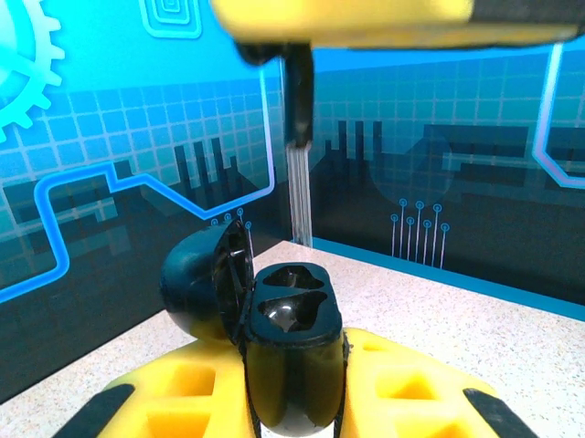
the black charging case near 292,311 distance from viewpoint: 3.1 inches
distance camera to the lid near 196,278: 2.6 inches
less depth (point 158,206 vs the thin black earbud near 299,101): The thin black earbud near 299,101
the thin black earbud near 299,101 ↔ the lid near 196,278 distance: 1.5 inches
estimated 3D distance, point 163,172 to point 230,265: 23.9 inches
